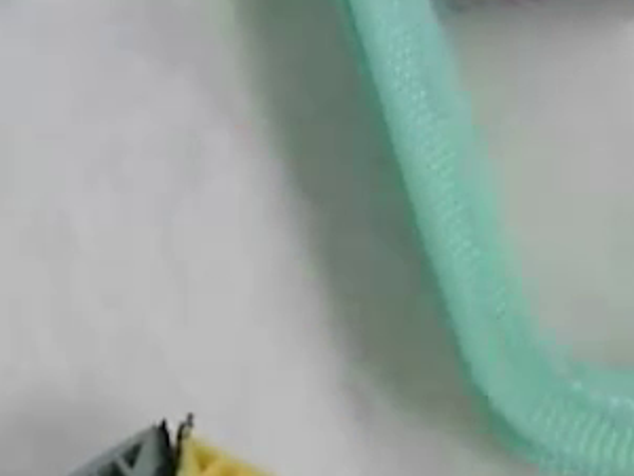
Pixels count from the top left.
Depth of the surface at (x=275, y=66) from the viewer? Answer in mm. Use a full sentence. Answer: The surface at (x=275, y=66) appears at a camera distance of 182 millimeters.
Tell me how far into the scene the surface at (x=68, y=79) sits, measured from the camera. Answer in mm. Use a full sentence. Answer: Measured from the camera, the surface at (x=68, y=79) is 180 millimeters away.
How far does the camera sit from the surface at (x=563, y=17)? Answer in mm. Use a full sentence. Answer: The surface at (x=563, y=17) appears at a camera distance of 190 millimeters.
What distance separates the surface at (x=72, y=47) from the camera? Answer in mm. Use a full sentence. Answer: From the lens, the surface at (x=72, y=47) is about 181 millimeters away.
